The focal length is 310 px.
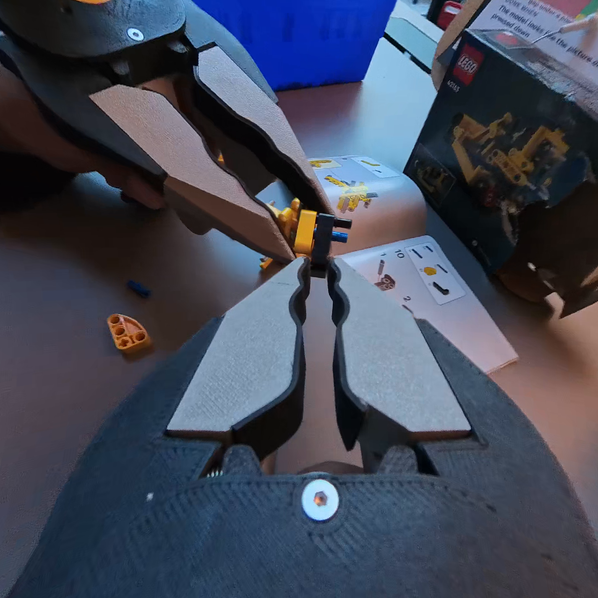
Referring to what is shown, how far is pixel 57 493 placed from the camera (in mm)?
145

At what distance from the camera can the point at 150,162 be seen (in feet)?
0.408

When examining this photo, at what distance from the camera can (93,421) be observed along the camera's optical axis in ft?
0.528

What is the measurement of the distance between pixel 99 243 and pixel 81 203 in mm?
41

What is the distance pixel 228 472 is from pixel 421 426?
1.55 inches

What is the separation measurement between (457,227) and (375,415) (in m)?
0.254

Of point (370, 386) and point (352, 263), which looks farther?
point (352, 263)

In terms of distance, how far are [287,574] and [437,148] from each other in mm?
300

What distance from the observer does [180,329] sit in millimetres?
191

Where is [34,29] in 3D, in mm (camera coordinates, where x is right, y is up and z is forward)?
(-96, 99, 117)

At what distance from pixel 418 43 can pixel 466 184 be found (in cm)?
45.7

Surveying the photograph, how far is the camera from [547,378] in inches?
8.18

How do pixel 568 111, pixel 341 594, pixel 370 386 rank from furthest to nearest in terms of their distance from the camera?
pixel 568 111 > pixel 370 386 > pixel 341 594

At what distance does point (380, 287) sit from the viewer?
0.224 metres

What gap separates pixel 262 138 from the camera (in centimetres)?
14.9

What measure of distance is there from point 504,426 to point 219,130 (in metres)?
0.177

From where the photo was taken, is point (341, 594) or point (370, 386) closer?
point (341, 594)

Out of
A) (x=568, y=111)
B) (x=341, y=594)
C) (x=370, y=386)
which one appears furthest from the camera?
(x=568, y=111)

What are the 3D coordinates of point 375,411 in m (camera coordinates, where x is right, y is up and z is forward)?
(0.018, -0.025, 0.068)

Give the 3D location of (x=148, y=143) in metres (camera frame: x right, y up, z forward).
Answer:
(-0.059, 0.063, 0.126)

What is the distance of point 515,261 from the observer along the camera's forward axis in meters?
0.260

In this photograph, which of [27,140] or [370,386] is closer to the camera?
[370,386]

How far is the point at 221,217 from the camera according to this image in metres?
0.135
